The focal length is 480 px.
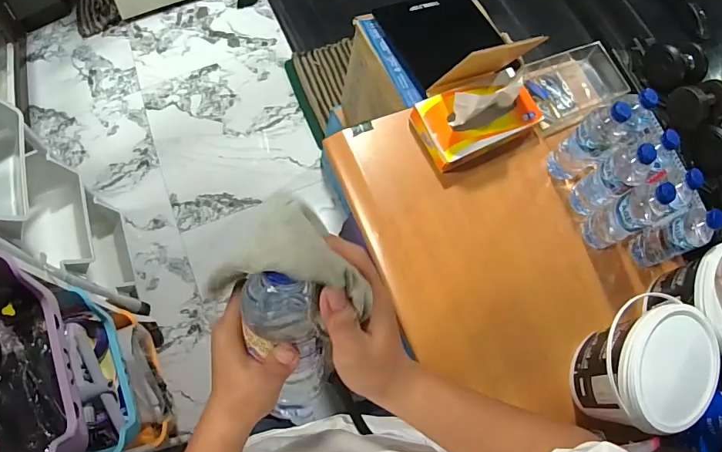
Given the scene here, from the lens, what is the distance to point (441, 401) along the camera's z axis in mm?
358

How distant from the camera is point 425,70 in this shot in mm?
931

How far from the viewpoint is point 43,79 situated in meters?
1.546

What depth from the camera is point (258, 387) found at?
0.346 meters

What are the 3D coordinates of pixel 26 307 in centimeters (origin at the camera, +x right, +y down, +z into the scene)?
(-55.4, 14.8, 63.9)

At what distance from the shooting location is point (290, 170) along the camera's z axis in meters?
1.595

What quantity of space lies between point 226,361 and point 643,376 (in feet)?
1.754

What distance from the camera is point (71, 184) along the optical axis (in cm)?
102.2

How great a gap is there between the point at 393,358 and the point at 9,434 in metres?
0.662

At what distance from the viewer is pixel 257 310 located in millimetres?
329

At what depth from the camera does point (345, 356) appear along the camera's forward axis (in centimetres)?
32.5

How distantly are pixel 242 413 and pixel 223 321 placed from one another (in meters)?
0.077

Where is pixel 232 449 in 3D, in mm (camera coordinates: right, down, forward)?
(-107, 193, 363)

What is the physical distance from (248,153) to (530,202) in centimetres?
105.7

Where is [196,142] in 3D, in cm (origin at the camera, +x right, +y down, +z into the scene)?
(-57.9, -28.9, 158.5)

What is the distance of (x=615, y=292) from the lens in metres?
0.790
